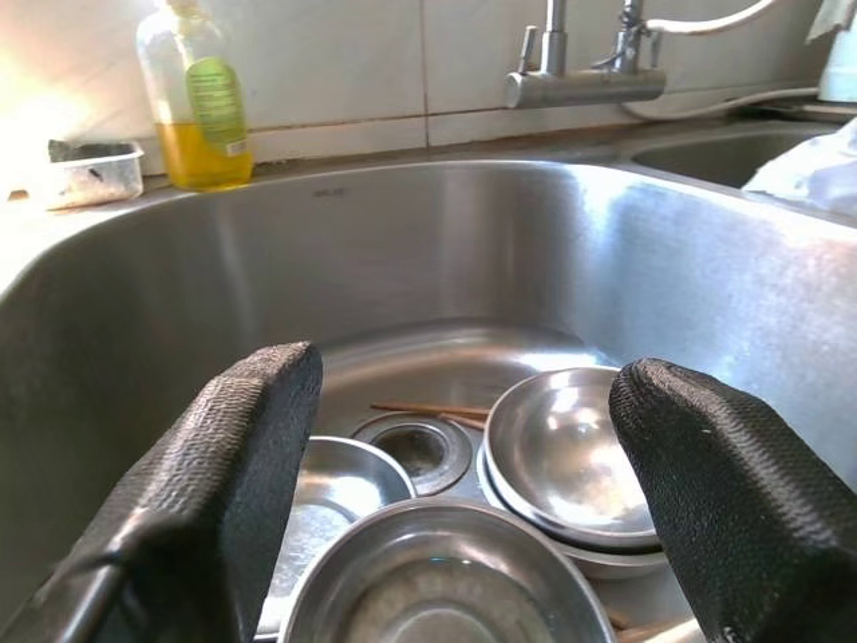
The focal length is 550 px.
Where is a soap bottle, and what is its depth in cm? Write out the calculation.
Location: (192, 83)
Edges: (150, 105), (237, 83)
Size in the image = √((237 − 150)² + (105 − 83)²) = 90 px
Actual size ≈ 6.8 cm
Distance = focal length × actual size ÷ size in the image = 550 × 6.8 ÷ 90 = 41.6 cm
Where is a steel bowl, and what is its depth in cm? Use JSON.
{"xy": [560, 469], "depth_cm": 37.1}
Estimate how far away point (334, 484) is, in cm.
40.0
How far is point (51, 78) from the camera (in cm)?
42.9
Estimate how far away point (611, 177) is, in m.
0.456
